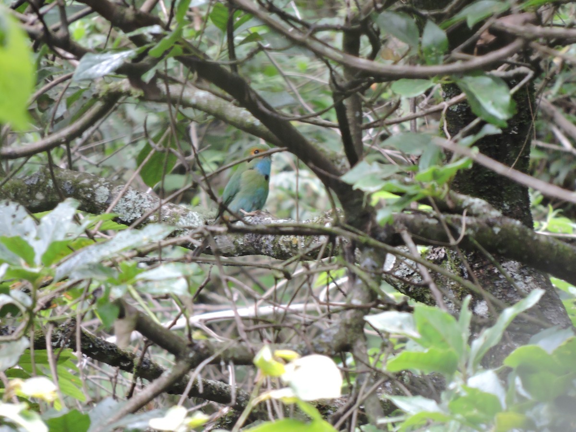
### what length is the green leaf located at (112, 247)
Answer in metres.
about 0.160 metres

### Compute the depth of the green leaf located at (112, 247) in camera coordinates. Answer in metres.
about 0.973 metres

